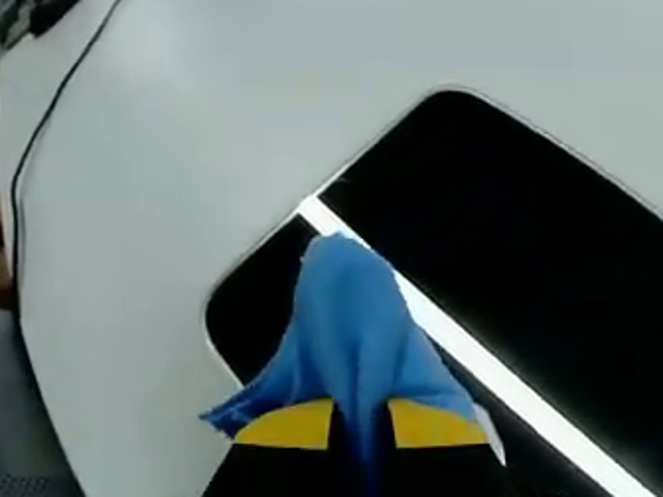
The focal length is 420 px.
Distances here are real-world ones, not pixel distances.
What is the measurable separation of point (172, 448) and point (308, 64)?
0.654 ft

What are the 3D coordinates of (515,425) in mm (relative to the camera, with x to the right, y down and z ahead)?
(57, 57, 114)

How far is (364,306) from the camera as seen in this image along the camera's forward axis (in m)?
0.120

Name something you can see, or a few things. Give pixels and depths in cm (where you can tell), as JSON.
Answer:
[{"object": "cloth", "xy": [352, 316], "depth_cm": 11.9}, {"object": "mirror", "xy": [573, 267]}]

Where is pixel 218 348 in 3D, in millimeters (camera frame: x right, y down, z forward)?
(-42, 38, 149)

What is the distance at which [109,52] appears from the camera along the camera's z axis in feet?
0.955

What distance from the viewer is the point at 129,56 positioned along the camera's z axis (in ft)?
0.905

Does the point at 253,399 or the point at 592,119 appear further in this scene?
the point at 592,119

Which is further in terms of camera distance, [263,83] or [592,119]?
[263,83]

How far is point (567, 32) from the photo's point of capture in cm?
18.2

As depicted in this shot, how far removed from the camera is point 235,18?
257 mm

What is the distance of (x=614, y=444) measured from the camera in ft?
0.331

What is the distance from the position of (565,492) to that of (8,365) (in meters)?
0.256

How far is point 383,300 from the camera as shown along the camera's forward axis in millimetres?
121

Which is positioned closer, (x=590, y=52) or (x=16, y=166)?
(x=590, y=52)

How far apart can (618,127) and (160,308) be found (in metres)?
0.219

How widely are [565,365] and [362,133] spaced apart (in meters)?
0.128

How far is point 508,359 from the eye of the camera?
12.4 centimetres
